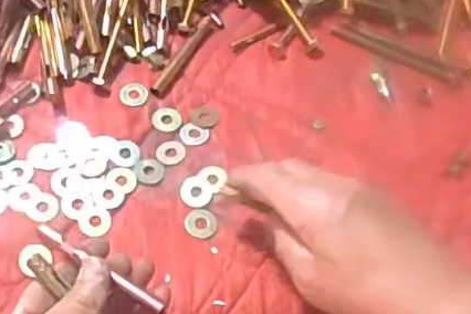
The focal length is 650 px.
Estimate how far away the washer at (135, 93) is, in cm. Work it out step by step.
Edges: (118, 94), (149, 94)
Real size: about 2.4 cm
Size in pixels = 149 - 118 = 31 px
Distance = focal length * real size / size in pixels = 650 * 2.4 / 31 = 50.3 cm
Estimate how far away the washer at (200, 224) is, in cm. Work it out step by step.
Edges: (183, 224), (217, 224)
Real size: about 2.3 cm
Size in pixels = 217 - 183 = 34 px
Distance = focal length * real size / size in pixels = 650 * 2.3 / 34 = 44.0 cm
